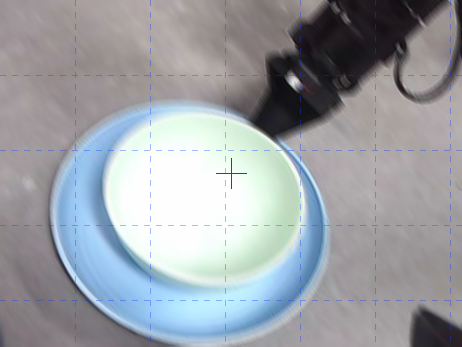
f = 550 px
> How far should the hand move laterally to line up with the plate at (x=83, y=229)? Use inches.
left 3.5 inches
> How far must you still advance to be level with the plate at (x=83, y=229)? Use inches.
~9.8 inches
